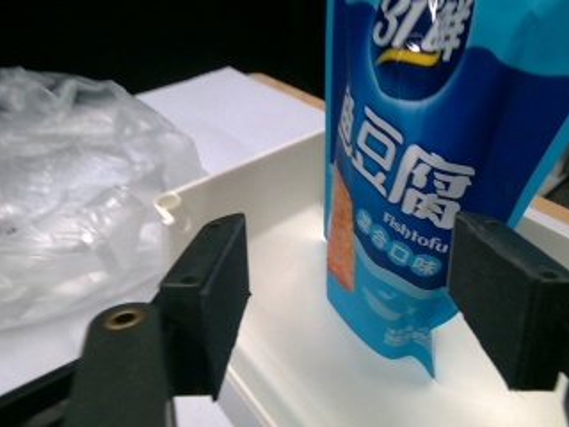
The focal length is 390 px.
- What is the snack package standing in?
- It is standing in a white, shallow tray or box.
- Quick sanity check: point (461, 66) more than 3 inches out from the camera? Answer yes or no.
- Yes.
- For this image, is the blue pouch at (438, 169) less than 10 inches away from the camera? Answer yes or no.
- Yes.
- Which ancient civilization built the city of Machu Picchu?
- The Inca civilization built Machu Picchu.
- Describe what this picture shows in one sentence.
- Two black gripper fingers reach toward a blue package of fish tofu in a white tray, with a crumpled clear plastic bag to the left.
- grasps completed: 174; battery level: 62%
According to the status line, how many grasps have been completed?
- 174 grasps
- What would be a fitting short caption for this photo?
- Gripper approaching a fish tofu package
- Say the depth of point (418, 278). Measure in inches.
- Approx. 8.1 inches.
